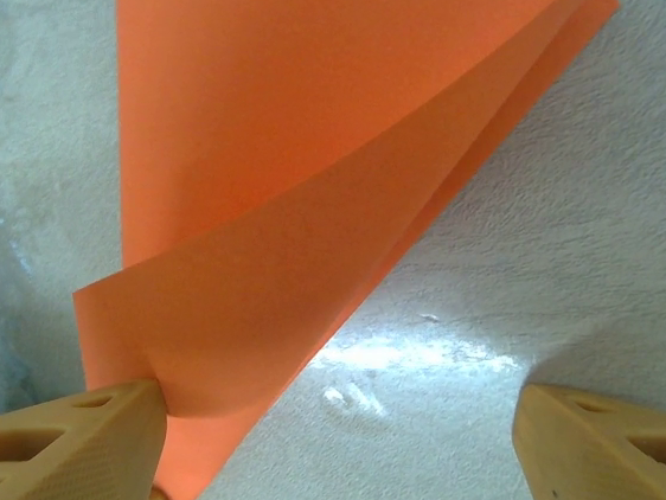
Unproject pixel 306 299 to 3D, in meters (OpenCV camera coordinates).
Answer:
(-0.005, 0.009, 0.090)

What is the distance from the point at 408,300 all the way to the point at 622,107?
1.92 inches

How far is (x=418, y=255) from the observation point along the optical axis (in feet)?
0.288

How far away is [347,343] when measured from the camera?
0.332ft

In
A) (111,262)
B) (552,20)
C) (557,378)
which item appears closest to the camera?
(552,20)

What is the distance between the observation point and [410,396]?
10.1cm

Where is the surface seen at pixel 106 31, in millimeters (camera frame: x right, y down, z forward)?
(-46, -45, 94)

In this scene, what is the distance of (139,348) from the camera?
96mm

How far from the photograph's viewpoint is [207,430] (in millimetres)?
110

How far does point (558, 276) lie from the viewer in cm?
8.0

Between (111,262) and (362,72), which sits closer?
(362,72)

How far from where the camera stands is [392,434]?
0.106m

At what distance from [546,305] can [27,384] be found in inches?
6.18

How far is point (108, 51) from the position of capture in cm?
9.5

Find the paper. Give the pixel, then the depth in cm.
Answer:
[320,153], 8.4 cm

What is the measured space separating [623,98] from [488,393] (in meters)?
0.059

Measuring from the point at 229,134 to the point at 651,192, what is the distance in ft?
0.239

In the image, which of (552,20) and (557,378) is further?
(557,378)
